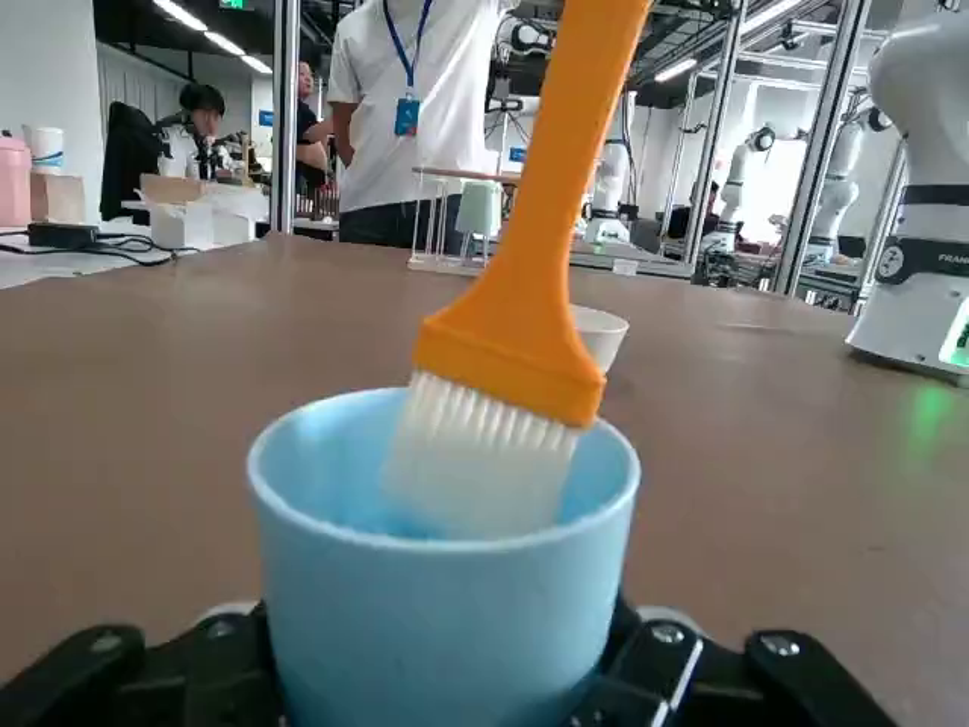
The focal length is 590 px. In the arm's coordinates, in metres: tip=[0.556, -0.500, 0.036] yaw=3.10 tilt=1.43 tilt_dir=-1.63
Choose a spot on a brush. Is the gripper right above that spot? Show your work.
Brush: at (524, 271)
Where the gripper would land: (443, 685)
Offset right in the image ~ 0.008 m
Offset up in the image ~ -0.026 m (as if seen from straight overhead; perspective puts the point's pixel above the landing spot)
Image right, in the arm's axes = (cos(yaw), sin(yaw)) = (cos(3.10), sin(3.10)) = (-0.999, 0.042)
Image up, in the arm's axes = (-sin(yaw), cos(yaw)) = (-0.042, -0.999)
Move = offset right * image right + offset up * image up = 0.008 * (-0.999, 0.042) + (-0.026) * (-0.042, -0.999) = (-0.007, 0.026) m
Target = tip + move = (0.556, -0.500) + (-0.007, 0.026) = (0.549, -0.474) m
Distance to move = sqrt((-0.007)**2 + 0.026**2) = 0.027 m
Lined up (within 0.02 m)? 0.027 >= 0.02, so no
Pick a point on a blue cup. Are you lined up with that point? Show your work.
Blue cup: at (441, 589)
Where the gripper would land: (443, 685)
Offset right in the image ~ -0.001 m
Offset up in the image ~ -0.072 m (as if seen from straight overhead; perspective puts the point's pixel above the landing spot)
Image right, in the arm's axes = (cos(yaw), sin(yaw)) = (cos(3.10), sin(3.10)) = (-0.999, 0.042)
Image up, in the arm's axes = (-sin(yaw), cos(yaw)) = (-0.042, -0.999)
Move = offset right * image right + offset up * image up = -0.001 * (-0.999, 0.042) + (-0.072) * (-0.042, -0.999) = (0.004, 0.072) m
Target = tip + move = (0.556, -0.500) + (0.004, 0.072) = (0.560, -0.428) m
Distance to move = sqrt(0.004**2 + 0.072**2) = 0.072 m
Lined up (within 0.02 m)? 0.072 >= 0.02, so no
